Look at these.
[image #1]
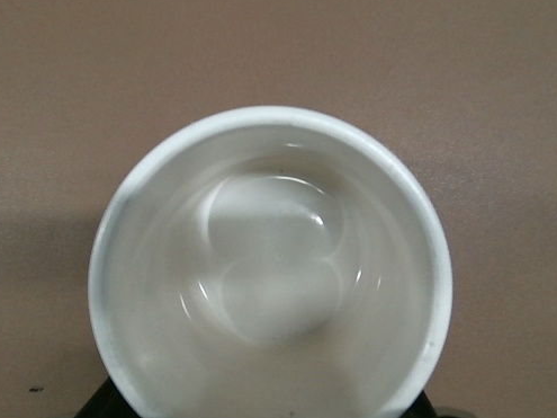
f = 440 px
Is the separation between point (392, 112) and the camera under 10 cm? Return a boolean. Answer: False
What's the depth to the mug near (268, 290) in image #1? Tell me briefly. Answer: About 18.8 cm from the camera.
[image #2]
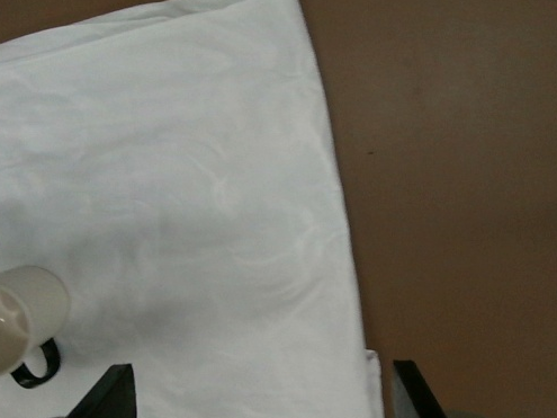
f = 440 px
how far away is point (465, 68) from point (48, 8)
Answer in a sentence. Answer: They're about 45.3 cm apart.
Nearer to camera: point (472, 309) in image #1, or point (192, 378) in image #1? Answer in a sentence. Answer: Point (192, 378) in image #1 is closest.
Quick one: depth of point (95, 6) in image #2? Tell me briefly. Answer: Maybe 47.1 cm.
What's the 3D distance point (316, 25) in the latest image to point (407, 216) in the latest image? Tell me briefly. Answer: Straight line: 23.1 cm.
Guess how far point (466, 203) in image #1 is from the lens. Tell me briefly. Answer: Depth: 19.5 cm.
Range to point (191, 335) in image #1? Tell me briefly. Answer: About 16.5 cm.
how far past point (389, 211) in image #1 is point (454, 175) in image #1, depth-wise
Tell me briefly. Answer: 5.3 cm, approximately.
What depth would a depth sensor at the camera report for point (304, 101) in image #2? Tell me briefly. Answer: Roughly 46.5 cm from the viewpoint.
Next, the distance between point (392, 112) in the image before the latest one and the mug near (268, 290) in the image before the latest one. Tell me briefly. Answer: approx 9.7 cm
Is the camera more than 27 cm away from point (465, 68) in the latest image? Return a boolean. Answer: True
